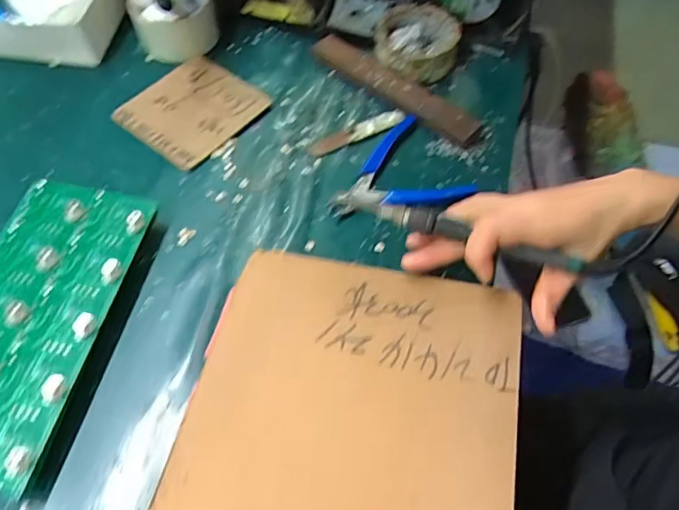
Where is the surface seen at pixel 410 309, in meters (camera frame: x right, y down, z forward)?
(0.052, 0.041, 0.388)

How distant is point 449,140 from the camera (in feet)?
1.634

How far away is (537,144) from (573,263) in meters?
0.660

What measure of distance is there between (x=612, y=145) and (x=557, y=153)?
9.9cm

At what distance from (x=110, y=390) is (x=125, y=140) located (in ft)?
0.816

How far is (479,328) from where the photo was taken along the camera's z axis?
0.382m

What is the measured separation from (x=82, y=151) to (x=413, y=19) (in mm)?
357

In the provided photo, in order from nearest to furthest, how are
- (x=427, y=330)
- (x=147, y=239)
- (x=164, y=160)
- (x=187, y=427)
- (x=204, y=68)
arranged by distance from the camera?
(x=187, y=427), (x=427, y=330), (x=147, y=239), (x=164, y=160), (x=204, y=68)

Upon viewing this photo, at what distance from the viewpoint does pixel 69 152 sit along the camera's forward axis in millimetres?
500

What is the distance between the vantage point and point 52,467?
0.358m

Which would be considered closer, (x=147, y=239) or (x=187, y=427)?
(x=187, y=427)

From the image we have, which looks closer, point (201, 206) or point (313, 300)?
point (313, 300)

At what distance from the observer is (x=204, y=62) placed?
1.815ft

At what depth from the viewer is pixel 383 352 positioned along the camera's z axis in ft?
1.217

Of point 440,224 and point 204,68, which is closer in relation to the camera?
point 440,224

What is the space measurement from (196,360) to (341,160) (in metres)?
0.222

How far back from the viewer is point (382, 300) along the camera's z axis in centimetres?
39.2

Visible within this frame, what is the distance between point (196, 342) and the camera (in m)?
0.392

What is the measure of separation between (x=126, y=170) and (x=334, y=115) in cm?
20.6

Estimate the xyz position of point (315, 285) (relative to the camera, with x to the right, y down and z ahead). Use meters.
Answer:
(-0.018, 0.023, 0.396)

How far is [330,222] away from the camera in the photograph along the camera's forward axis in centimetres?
45.3

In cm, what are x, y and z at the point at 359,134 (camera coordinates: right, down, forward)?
(1.9, -11.7, 50.4)

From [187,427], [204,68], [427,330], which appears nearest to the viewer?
[187,427]
